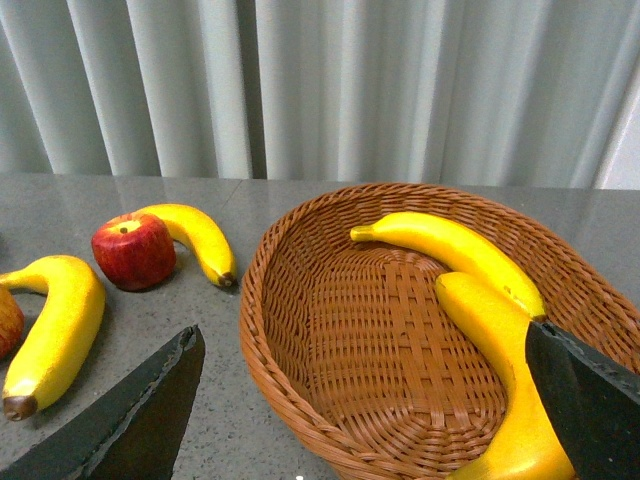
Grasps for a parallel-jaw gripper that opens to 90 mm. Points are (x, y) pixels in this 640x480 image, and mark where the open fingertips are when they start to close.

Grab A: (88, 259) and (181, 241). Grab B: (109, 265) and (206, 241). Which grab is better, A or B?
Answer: A

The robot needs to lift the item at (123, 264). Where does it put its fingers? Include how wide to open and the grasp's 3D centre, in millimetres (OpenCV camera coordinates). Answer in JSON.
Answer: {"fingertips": [[84, 265], [184, 242]], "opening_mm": 90, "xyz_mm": [-175, 8, 378]}

